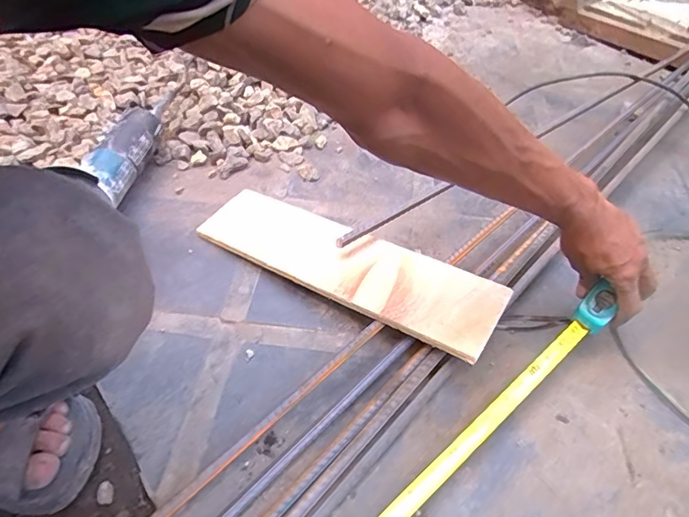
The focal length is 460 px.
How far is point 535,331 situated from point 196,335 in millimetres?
407

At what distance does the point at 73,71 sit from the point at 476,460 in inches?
35.56

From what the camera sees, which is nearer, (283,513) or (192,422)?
(283,513)

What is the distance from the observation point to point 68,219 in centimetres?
23.2

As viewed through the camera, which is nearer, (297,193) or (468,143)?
(468,143)

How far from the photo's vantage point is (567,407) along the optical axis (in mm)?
482

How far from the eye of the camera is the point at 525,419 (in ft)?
1.547

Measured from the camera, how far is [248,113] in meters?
0.807

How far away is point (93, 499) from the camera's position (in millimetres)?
434

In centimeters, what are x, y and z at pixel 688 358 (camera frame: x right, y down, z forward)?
(41.0, 12.0, 52.7)

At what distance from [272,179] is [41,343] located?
0.541 metres

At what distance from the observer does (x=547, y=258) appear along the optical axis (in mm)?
583

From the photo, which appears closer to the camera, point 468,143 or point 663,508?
point 468,143

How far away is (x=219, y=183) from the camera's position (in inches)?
28.32

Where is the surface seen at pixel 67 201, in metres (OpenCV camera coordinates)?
(-0.140, -0.029, 0.236)

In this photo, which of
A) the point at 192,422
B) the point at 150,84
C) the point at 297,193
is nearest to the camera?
the point at 192,422

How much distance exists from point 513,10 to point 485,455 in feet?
3.741

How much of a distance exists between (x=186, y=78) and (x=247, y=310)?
1.604 feet

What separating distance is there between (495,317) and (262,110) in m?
0.548

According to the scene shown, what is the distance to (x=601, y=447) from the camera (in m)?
0.455

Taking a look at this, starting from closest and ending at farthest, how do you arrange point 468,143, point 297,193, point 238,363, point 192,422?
point 468,143
point 192,422
point 238,363
point 297,193

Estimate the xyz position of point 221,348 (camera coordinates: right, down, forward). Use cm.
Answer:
(-14.0, 10.3, 52.5)

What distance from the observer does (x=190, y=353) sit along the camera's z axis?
0.518m
